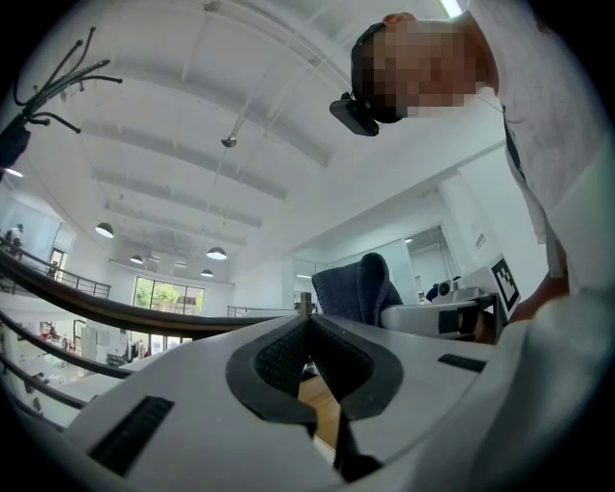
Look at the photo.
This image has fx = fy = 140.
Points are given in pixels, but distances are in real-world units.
The vector from point <404, 142> to point <320, 197> has a length of 6.7 ft.
Of point <404, 142> and point <438, 274>, the more remote from the camera is point <438, 274>.
Judging by eye, point <389, 254> is 13.7 ft from the camera.
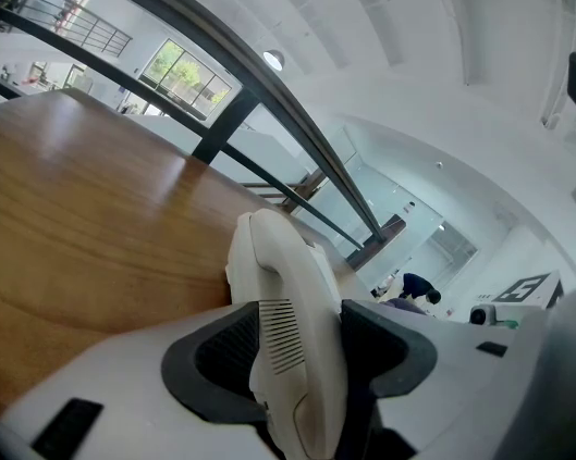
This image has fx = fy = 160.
The vector from point <372, 194> to point <319, 202> has a length of 5.6 ft.
Of point <372, 194> and point <212, 303>, the more remote from the camera is point <372, 194>.
Judging by eye, point <319, 202> is 14.6 ft from the camera.
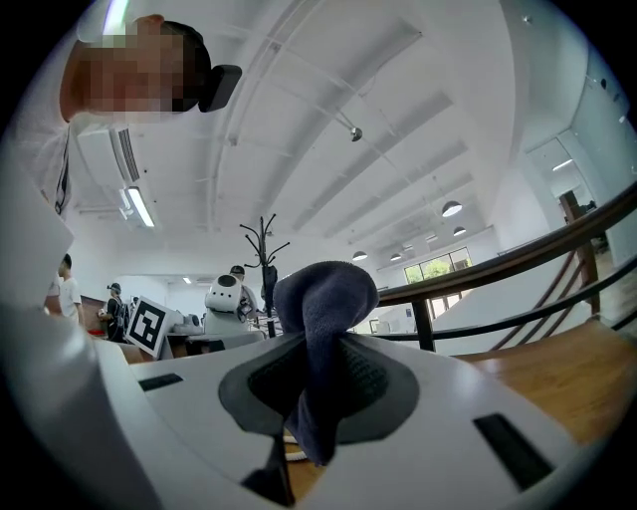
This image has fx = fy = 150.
The vector from point <209, 192> to point <349, 207> has a length of 14.0 ft.
Of point <376, 356> and point <209, 192>, the more remote from the camera is point <209, 192>.
Judging by eye, point <349, 207> is 16.6 ft from the camera.
